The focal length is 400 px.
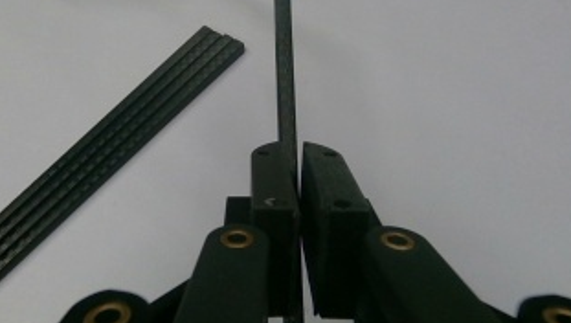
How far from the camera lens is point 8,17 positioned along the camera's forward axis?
0.210 metres

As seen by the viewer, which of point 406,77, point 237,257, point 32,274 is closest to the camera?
point 237,257

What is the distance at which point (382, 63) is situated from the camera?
0.194m

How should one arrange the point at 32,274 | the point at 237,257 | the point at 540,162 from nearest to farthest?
the point at 237,257, the point at 32,274, the point at 540,162

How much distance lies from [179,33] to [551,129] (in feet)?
0.585

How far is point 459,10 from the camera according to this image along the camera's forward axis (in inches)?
8.34

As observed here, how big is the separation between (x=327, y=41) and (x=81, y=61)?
12.6 centimetres

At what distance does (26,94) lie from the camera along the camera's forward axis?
184mm

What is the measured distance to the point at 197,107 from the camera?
0.181m

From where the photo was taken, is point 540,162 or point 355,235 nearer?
point 355,235

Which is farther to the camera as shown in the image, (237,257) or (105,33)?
(105,33)

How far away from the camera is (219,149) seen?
0.560ft

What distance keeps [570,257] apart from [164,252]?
0.481 feet

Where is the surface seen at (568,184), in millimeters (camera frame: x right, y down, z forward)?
(110, 9, 165)

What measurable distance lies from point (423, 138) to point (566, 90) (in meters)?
0.071

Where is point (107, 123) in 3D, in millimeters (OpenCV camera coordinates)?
(-80, -17, 172)

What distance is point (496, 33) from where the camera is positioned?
0.666 ft

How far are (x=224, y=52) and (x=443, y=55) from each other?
10.5 cm

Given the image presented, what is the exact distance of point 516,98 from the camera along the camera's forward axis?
0.184m

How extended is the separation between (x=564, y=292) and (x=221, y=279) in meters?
0.138

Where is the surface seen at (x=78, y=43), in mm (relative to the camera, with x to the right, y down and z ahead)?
(-110, -63, 201)

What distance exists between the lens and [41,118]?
0.582ft

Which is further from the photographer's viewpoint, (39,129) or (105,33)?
(105,33)
